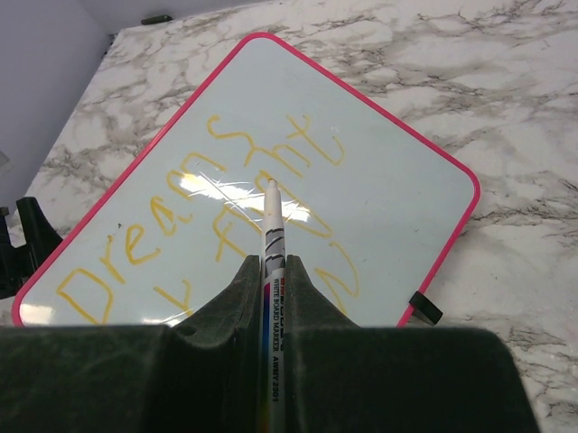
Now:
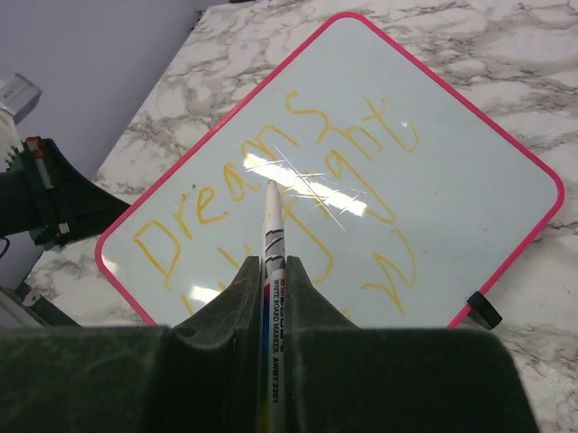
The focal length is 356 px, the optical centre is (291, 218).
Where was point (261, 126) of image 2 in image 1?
[185, 154]
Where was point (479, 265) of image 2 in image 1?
[415, 265]
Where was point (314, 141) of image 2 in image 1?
[242, 164]
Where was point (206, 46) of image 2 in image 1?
[122, 71]
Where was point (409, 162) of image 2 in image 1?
[337, 175]
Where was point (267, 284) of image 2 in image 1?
on the gripper
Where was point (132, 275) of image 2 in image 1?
hidden
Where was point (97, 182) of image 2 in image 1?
[14, 228]
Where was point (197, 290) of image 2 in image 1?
hidden
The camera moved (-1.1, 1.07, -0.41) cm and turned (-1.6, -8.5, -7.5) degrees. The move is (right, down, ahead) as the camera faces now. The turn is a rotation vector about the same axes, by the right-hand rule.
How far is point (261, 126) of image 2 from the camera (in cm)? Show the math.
In image 1: (185, 154)
Lens distortion: small
Corrected for the turn = (185, 154) rotated by (1.6, 8.5, 7.5) degrees = (249, 136)
Shift in x = 249 - 261 = -12 px
Pixels from centre = 249 - 291 = -42 px
Depth = (focal length · move right - pixels from centre · move ahead) / shift = (356 · (-1.1) - (-42) · (-0.41)) / (-12) = (-391.6 - 17.22) / (-12) = -408.82 / (-12) = 34.1 cm
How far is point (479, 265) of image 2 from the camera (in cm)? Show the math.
In image 1: (415, 265)
Lens distortion: small
Corrected for the turn = (415, 265) rotated by (1.6, 8.5, 7.5) degrees = (470, 278)
Shift in y = 278 - 265 = 13 px
Pixels from centre = 278 - 218 = 60 px
Depth = (focal length · move down - pixels from centre · move ahead) / shift = (356 · 1.07 - 60 · (-0.41)) / 13 = (380.92 - (-24.6)) / 13 = 405.52 / 13 = 31.2 cm
